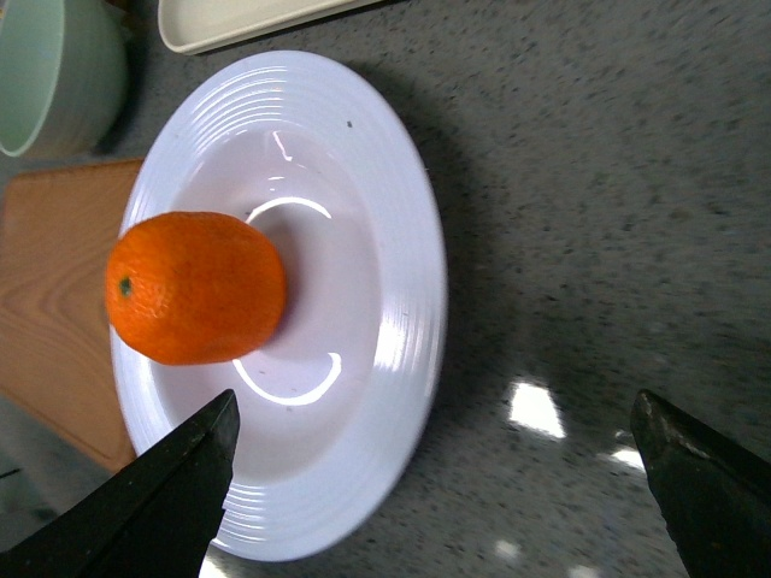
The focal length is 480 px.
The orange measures 0.074m across.
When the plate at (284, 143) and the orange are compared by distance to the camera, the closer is the orange.
